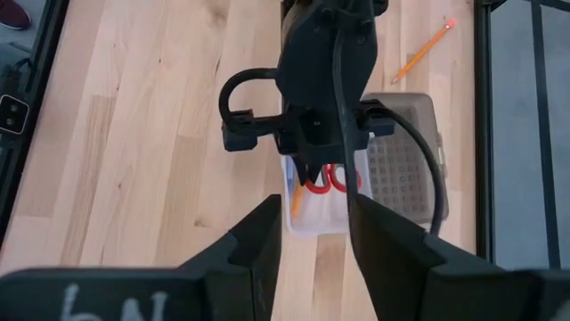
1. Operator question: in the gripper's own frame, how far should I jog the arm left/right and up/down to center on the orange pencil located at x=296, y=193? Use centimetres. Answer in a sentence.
The alignment correction needed for the orange pencil located at x=296, y=193 in the end effector's frame is 1.0 cm to the right and 15.0 cm down.
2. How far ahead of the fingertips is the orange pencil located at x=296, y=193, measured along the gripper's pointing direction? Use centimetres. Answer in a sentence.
Along the gripper's pointing direction, the orange pencil located at x=296, y=193 lies ahead of the fingertips by 30.6 cm.
